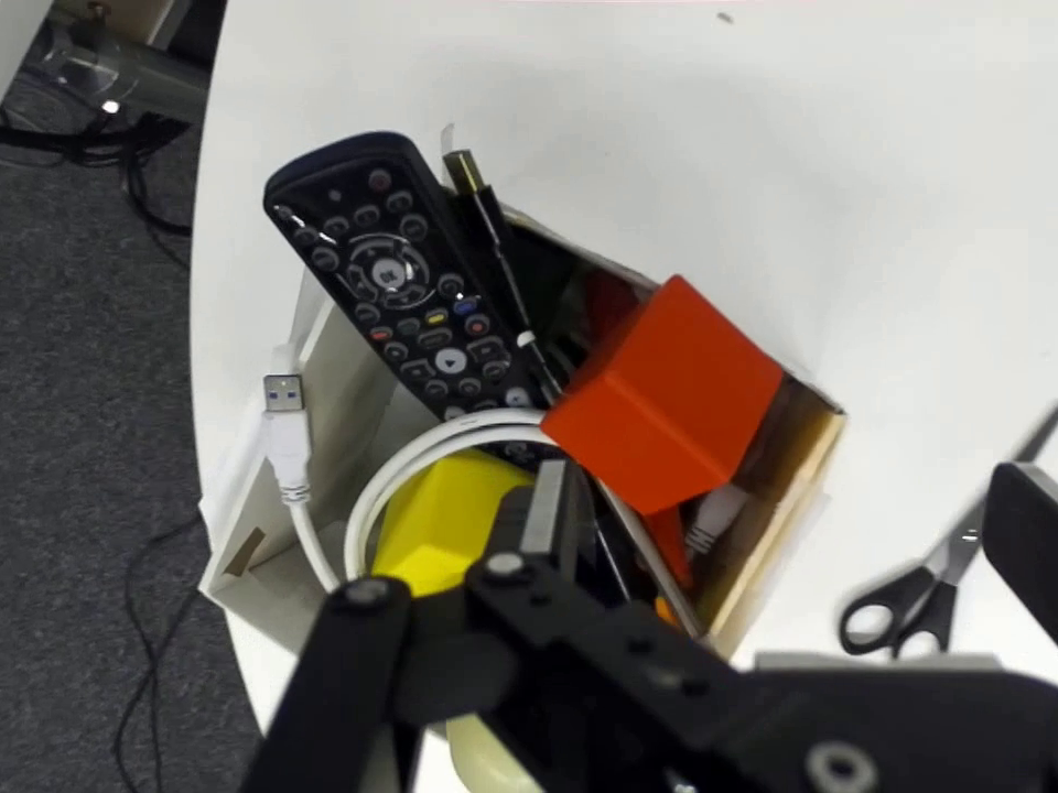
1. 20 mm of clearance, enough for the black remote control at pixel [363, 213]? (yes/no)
no
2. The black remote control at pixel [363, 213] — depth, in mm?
about 224 mm
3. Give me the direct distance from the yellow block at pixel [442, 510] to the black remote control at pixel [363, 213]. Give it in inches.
about 4.2 in
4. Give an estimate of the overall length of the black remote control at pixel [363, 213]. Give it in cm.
about 10.6 cm
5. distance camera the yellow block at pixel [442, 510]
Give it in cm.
about 27.1 cm
